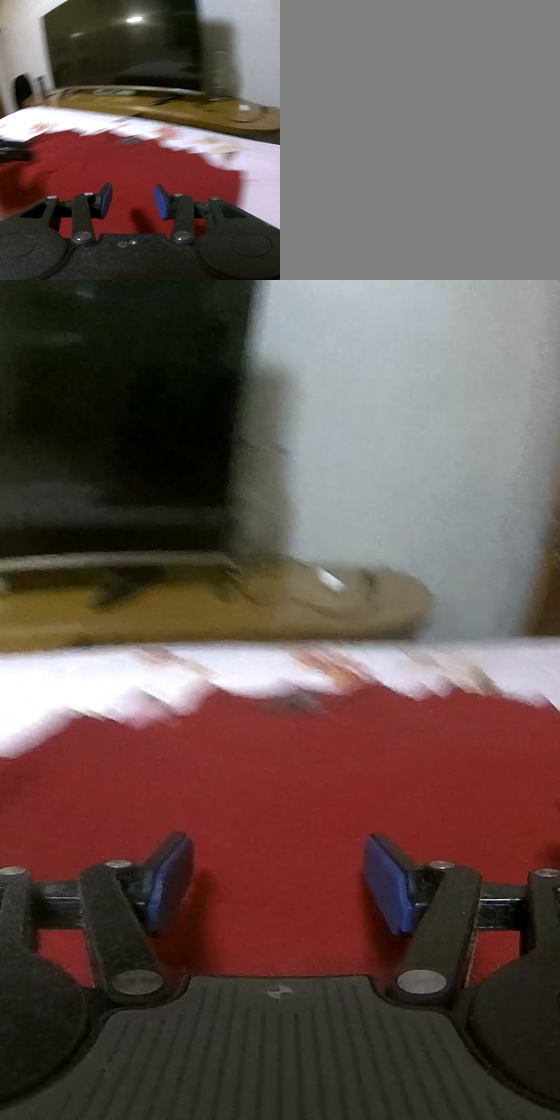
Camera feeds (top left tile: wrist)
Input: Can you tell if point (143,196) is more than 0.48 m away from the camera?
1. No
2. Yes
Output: 1
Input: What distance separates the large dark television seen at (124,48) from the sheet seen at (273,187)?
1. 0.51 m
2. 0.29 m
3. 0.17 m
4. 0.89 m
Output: 4
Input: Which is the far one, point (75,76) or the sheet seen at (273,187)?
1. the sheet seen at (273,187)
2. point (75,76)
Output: 2
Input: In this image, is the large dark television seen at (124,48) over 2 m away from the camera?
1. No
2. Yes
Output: 1
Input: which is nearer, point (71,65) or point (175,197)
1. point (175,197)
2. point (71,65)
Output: 1
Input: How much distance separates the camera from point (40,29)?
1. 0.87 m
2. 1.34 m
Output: 2
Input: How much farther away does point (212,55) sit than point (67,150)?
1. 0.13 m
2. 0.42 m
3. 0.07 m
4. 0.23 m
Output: 2
